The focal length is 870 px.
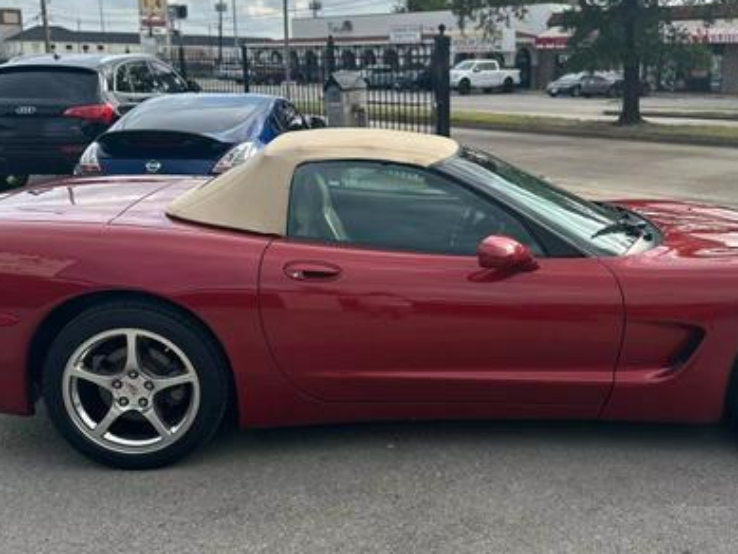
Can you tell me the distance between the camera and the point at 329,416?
3620mm

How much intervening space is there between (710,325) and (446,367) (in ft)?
3.51

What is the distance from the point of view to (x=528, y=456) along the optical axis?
359cm

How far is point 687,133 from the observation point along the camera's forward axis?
18.5 m

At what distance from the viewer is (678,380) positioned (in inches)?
135

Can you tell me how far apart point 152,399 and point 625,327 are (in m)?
1.92

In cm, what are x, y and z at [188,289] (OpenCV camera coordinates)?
(-70, 5, 346)

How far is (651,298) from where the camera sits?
11.0 feet

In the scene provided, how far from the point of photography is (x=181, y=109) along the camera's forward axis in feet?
26.5

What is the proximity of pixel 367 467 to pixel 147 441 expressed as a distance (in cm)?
90

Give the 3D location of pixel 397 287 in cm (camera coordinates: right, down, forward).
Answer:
(11, 4, 341)

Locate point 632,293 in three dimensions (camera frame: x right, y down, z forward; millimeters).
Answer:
(1051, 64, 3373)

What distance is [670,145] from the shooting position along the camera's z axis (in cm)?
1748

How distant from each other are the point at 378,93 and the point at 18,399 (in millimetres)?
11255

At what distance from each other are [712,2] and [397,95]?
1043 cm

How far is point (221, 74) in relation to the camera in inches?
872

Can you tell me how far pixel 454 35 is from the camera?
55.0 m

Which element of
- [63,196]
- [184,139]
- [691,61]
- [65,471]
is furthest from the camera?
[691,61]

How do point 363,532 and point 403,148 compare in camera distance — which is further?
point 403,148

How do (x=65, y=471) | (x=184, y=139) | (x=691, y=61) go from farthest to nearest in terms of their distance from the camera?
(x=691, y=61) → (x=184, y=139) → (x=65, y=471)

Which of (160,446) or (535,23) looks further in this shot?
(535,23)

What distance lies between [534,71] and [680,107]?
22145 mm

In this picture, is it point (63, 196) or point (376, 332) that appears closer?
point (376, 332)
